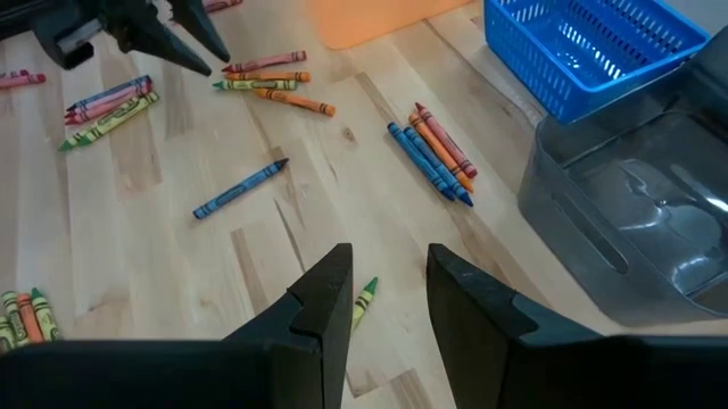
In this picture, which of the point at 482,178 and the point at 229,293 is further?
the point at 482,178

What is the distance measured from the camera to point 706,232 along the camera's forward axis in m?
0.26

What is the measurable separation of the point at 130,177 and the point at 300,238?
0.18 meters

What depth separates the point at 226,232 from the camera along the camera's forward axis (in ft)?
0.99

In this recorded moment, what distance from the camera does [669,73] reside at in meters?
0.27

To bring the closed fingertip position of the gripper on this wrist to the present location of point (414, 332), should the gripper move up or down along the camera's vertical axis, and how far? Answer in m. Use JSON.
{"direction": "down", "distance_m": 0.070}

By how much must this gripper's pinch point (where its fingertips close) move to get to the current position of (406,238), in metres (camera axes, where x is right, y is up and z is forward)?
(0.023, -0.009, 0.175)

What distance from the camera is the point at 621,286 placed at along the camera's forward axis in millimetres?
209

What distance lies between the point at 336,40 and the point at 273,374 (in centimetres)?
41.3

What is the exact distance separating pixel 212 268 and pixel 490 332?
0.27 metres

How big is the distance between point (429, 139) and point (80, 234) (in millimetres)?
313

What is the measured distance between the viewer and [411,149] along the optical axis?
0.32 metres

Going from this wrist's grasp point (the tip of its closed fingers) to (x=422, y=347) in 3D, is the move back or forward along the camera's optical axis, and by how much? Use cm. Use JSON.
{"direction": "forward", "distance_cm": 13.7}

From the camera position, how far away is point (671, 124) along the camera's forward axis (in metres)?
0.30

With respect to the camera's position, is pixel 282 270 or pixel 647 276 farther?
pixel 282 270

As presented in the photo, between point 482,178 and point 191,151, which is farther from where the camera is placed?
point 191,151

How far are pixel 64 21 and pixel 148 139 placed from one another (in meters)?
0.12

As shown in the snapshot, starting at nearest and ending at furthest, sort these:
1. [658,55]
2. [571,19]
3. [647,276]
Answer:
[647,276] < [658,55] < [571,19]

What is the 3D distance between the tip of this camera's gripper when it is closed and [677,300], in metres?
0.16

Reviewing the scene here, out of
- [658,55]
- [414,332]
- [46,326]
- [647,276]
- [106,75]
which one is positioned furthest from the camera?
[106,75]

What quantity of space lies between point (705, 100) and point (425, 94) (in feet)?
0.73

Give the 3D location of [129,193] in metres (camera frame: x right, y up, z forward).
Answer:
(-0.212, 0.007, 0.333)

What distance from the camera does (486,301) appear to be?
72mm

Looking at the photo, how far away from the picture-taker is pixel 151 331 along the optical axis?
10.66 inches

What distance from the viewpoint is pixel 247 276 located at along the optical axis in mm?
283

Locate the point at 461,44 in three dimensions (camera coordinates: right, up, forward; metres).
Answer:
(0.101, 0.161, 0.379)

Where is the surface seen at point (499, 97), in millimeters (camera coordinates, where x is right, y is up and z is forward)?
(127, 97, 341)
